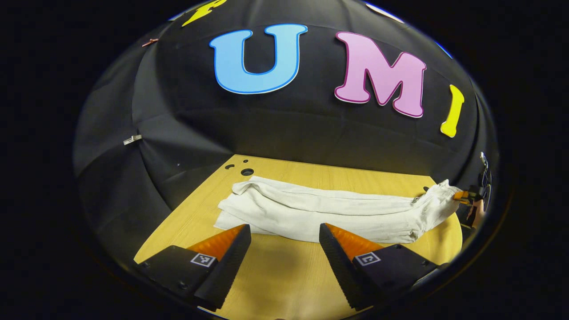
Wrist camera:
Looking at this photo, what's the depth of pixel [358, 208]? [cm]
roughly 38.4 cm
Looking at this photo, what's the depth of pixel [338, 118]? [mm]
roughly 431 mm
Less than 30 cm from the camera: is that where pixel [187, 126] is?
no
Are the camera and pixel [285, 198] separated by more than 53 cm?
no
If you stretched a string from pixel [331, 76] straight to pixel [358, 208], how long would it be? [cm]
roughly 46.5 cm
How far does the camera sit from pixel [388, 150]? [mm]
roughly 475 mm
